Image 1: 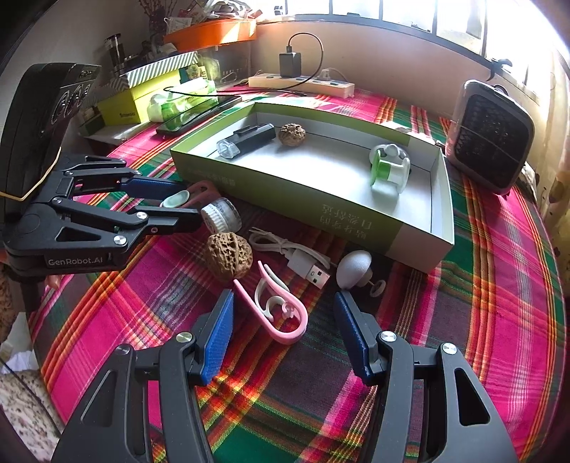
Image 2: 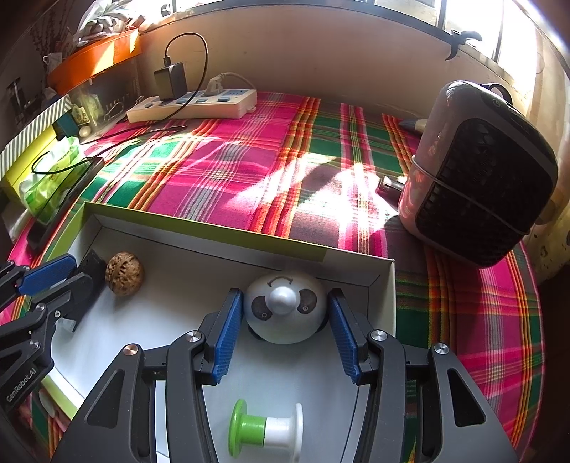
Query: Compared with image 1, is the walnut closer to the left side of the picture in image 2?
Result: yes
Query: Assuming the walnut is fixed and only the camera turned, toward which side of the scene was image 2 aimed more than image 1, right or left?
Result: right
